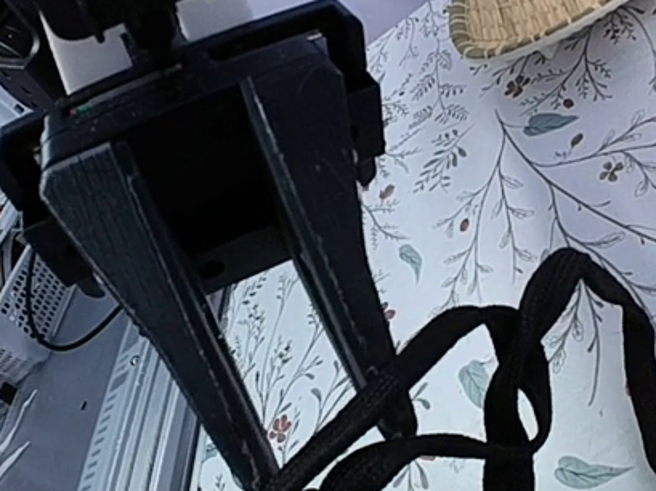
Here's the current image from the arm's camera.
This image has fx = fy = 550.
**Question:** How far off is the spot at pixel (236, 273) from whoever took this picture?
[A] 10.1 cm [B] 24.8 cm [C] 15.8 cm
**Answer:** C

**Question:** How far off is the spot at pixel (533, 58) from whoever took this picture?
[A] 31.3 cm [B] 10.3 cm [C] 18.0 cm
**Answer:** A

**Question:** How far off is the spot at pixel (109, 345) from whoever took this picture?
[A] 33.0 cm [B] 52.6 cm
**Answer:** B

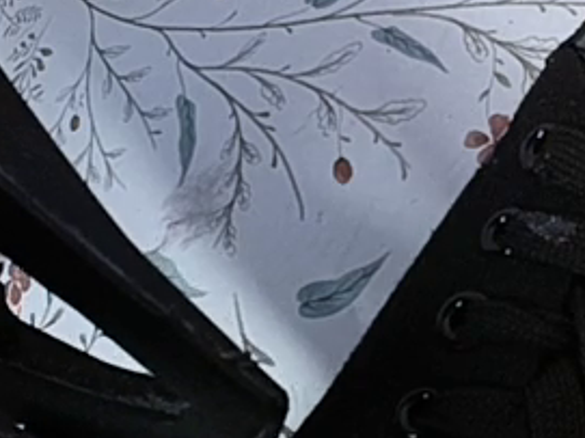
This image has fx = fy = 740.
**Question:** How far off is the spot at pixel (80, 378) from whoever took this picture?
[A] 11.5 cm [B] 18.7 cm [C] 4.4 cm [D] 7.1 cm
**Answer:** A

**Question:** How far off is the spot at pixel (387, 145) from whoever took this picture?
[A] 73.2 cm [B] 19.1 cm [C] 37.4 cm [D] 9.7 cm
**Answer:** B

**Question:** How far off is the spot at pixel (37, 11) from whoever took this picture?
[A] 33.6 cm [B] 60.0 cm
**Answer:** A

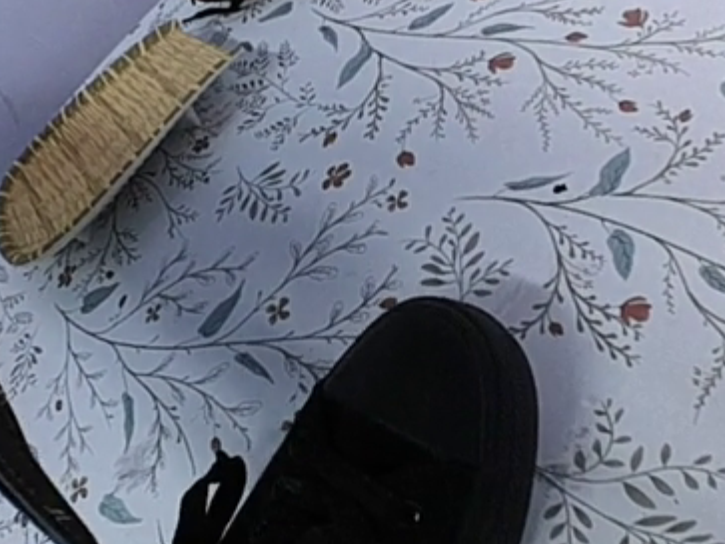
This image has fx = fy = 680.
**Question:** How far off is the spot at pixel (580, 139) from whoever took this picture?
[A] 15.6 cm [B] 28.8 cm [C] 53.2 cm
**Answer:** B

**Question:** How far off is the spot at pixel (318, 73) from whoever took this picture?
[A] 20.2 cm [B] 41.4 cm
**Answer:** B

**Question:** How far off is the spot at pixel (600, 279) from whoever took this picture?
[A] 35.4 cm [B] 17.2 cm [C] 24.7 cm
**Answer:** C

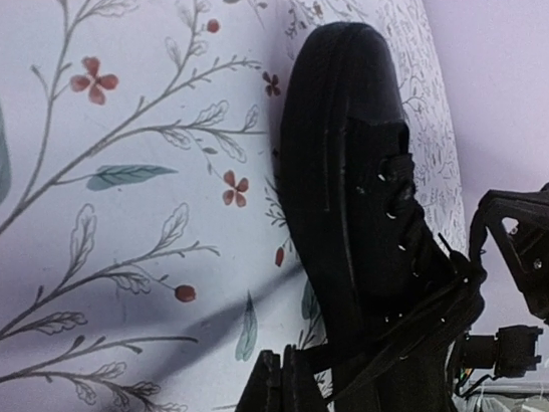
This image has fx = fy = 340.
**Question:** How far off is the spot at pixel (83, 385) from whoever took this picture?
[A] 7.2 cm [B] 3.4 cm
**Answer:** A

**Question:** How far off is the spot at pixel (99, 118) from whoever took this picture?
[A] 17.4 cm [B] 4.0 cm [C] 1.9 cm [D] 8.4 cm
**Answer:** D

**Question:** How far off is the spot at pixel (267, 347) from whoever took this picture?
[A] 26.8 cm [B] 13.0 cm [C] 6.4 cm
**Answer:** B

